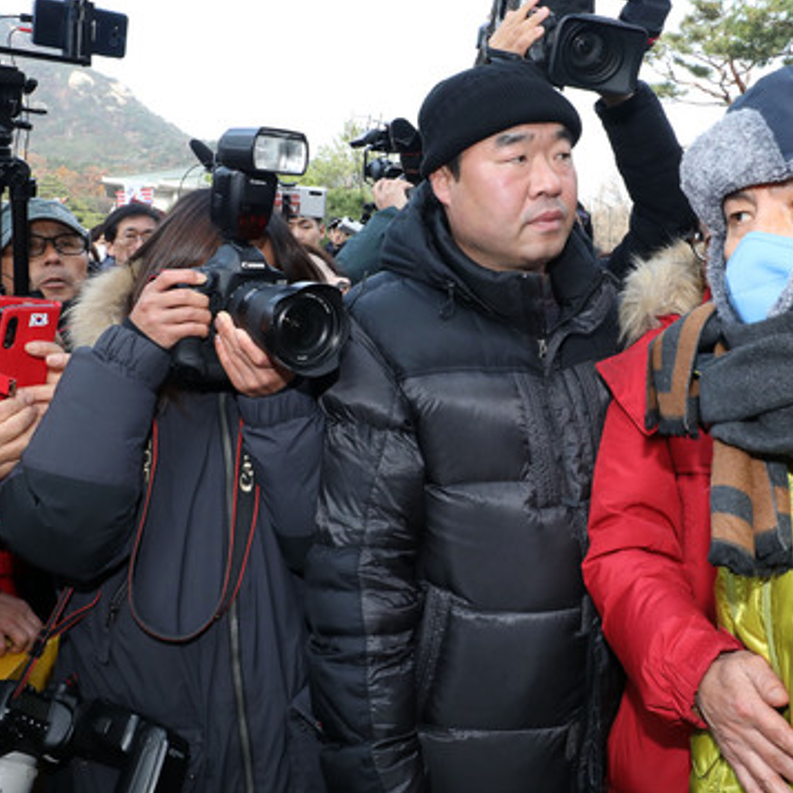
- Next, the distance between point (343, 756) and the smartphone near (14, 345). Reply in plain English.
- As the crow flies, point (343, 756) to the smartphone near (14, 345) is 0.59 m.
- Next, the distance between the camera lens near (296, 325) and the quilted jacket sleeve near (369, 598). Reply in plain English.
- As the crow flies, the camera lens near (296, 325) to the quilted jacket sleeve near (369, 598) is 0.31 m.
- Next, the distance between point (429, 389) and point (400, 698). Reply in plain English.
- As the crow flies, point (429, 389) to point (400, 698) is 0.34 m.
